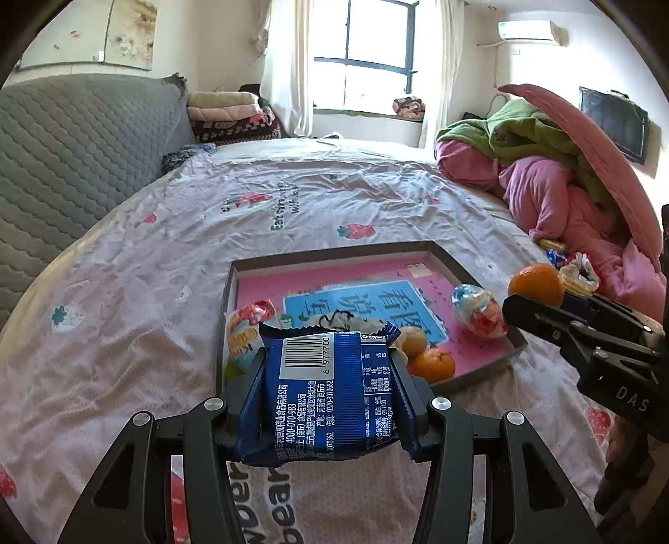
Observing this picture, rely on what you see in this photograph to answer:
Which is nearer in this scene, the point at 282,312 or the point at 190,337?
the point at 190,337

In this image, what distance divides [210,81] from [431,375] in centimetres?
293.0

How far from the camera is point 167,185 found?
2.066ft

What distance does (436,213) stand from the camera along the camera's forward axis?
541 millimetres

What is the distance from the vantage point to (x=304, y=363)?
0.325 feet

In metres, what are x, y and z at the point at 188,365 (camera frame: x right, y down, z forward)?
(-0.145, 0.081, 0.227)

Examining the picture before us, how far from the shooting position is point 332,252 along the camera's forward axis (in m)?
0.358

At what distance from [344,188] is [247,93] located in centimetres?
145.3

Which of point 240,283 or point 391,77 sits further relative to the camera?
point 391,77

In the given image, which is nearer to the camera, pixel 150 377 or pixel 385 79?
pixel 150 377

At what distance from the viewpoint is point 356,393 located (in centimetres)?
9.1

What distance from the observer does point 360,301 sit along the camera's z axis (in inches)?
12.20

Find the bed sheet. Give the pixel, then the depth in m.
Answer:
[126,301], 0.274 m

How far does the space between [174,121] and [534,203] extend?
1.682 meters

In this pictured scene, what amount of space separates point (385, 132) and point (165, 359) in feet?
10.012

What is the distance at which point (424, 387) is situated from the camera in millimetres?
87

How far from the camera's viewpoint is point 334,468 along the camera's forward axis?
16.0 cm

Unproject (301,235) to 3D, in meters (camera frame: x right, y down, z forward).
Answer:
(-0.051, -0.090, 0.442)

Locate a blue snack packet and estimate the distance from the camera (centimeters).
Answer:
(324, 389), 9.2 centimeters
